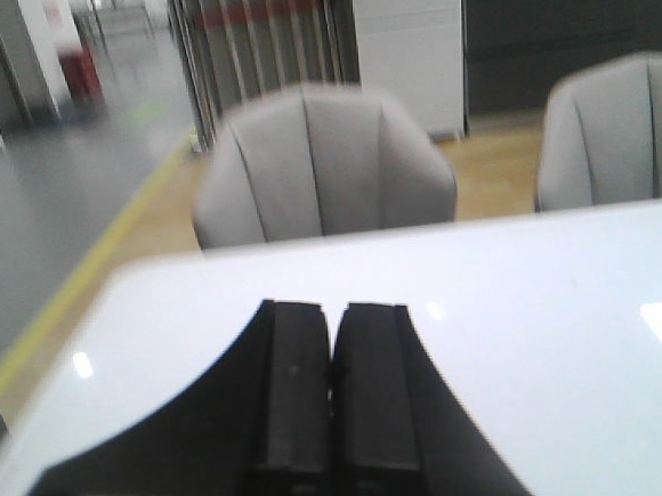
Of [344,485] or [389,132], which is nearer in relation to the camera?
[344,485]

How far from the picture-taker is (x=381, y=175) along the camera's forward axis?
1.09 meters

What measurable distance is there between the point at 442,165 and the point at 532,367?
20.81 inches

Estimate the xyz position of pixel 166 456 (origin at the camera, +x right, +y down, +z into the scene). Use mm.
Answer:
(-20, 25, 70)

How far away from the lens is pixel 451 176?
40.41 inches

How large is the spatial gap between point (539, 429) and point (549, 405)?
32mm

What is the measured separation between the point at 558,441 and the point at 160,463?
0.51m

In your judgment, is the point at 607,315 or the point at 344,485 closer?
the point at 344,485

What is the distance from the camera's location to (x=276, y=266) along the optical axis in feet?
2.72

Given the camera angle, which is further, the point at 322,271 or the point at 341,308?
the point at 322,271

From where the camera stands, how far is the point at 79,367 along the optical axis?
2.218ft

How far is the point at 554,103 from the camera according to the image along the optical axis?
1.00 metres

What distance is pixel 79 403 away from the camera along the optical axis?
624mm

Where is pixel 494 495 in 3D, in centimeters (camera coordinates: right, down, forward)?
(2.0, 3.0, 7.0)

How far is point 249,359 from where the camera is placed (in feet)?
0.31

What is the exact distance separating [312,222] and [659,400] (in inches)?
28.75

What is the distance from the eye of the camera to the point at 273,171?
108.9cm

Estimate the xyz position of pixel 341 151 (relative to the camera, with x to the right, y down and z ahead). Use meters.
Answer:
(0.021, -0.192, 1.099)

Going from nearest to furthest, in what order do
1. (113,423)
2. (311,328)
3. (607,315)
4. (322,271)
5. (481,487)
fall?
1. (481,487)
2. (311,328)
3. (113,423)
4. (607,315)
5. (322,271)

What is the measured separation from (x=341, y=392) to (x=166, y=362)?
61.9cm

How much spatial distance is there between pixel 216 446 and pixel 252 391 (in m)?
0.01

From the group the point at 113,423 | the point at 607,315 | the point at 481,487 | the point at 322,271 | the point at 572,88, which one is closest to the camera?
the point at 481,487

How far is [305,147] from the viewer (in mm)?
1110
